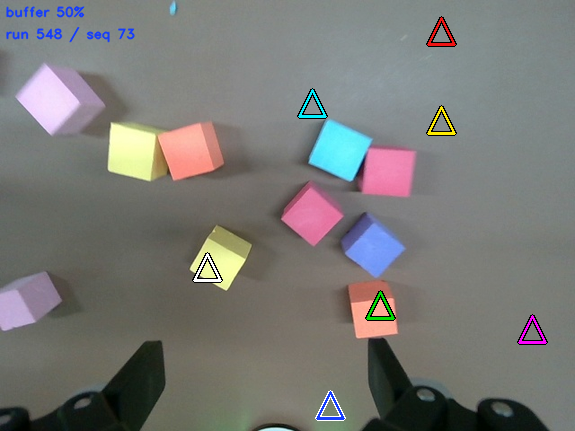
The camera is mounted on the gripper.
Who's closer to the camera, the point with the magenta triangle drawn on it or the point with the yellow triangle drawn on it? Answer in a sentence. It looks like the point with the yellow triangle drawn on it is nearer.
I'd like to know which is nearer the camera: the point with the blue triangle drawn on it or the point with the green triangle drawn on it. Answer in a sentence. Pretty sure it's the point with the green triangle drawn on it.
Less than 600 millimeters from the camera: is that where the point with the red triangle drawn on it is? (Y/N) Y
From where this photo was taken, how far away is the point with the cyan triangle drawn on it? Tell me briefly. Roughly 478 millimeters.
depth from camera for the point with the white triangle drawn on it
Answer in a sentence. The point with the white triangle drawn on it sits about 493 millimeters away.
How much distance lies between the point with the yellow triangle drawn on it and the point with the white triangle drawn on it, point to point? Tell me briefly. Estimated: 383 millimeters.
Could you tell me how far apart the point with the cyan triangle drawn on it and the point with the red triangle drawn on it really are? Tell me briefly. Estimated: 187 millimeters.
